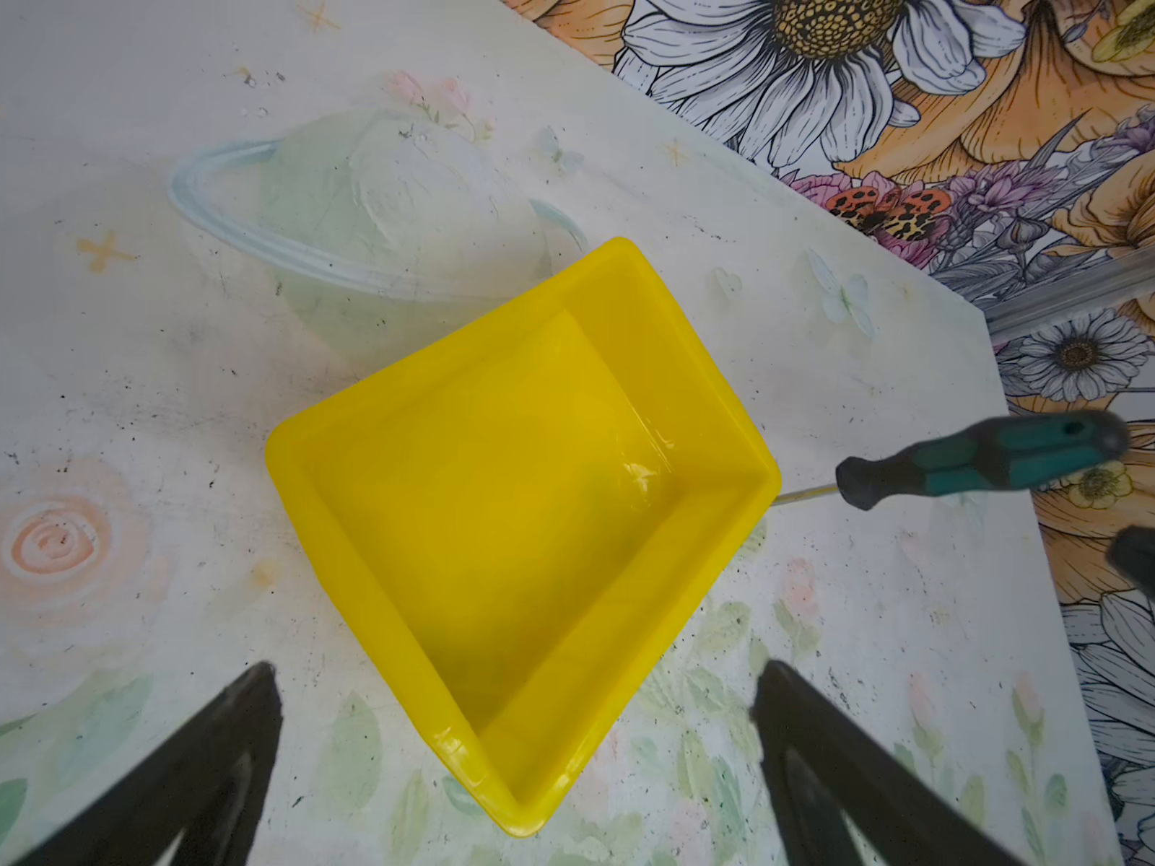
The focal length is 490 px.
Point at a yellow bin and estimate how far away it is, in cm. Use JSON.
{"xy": [530, 488], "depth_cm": 30.5}
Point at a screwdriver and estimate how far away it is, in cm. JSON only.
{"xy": [1007, 452], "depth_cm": 20.8}
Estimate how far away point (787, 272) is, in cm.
50.9
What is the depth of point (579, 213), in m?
0.398
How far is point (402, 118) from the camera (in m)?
0.347
